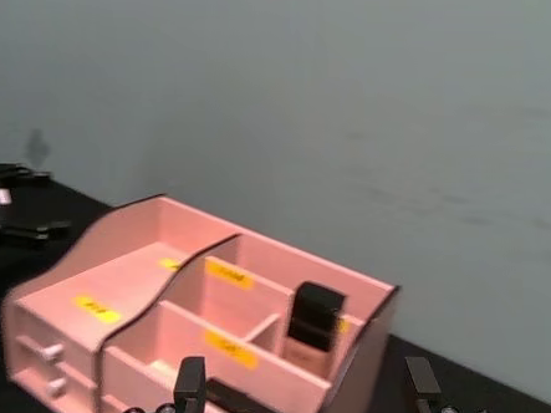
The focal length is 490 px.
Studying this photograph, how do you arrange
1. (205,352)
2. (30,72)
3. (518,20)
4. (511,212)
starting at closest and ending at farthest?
(205,352) → (518,20) → (511,212) → (30,72)

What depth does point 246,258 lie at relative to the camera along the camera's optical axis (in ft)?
1.608

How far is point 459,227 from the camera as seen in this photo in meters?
0.533

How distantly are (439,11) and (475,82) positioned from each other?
80 millimetres

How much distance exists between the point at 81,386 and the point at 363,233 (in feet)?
1.156

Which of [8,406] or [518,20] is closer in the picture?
[8,406]

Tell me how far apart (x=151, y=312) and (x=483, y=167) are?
357mm

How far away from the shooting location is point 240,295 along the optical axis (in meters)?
0.436

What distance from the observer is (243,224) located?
0.696 metres

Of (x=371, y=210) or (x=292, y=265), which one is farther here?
(x=371, y=210)

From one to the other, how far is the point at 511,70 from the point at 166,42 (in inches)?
17.78

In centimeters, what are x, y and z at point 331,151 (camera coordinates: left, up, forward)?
(-6.8, 6.7, 59.4)

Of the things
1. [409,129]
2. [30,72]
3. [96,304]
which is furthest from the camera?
[30,72]

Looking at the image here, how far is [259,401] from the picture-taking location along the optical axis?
1.207 ft

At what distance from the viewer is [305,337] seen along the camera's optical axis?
1.219 feet

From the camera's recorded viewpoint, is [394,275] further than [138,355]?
Yes

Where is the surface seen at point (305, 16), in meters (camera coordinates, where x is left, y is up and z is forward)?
(-0.035, 0.219, 0.570)

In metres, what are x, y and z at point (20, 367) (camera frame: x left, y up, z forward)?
(0.229, -0.145, 0.437)

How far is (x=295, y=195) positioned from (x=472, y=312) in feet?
0.835

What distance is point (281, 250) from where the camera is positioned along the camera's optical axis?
465 millimetres

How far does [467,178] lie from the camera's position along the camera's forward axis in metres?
0.517

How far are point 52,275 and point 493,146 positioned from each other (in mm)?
442

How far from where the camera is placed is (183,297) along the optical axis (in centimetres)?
43.0
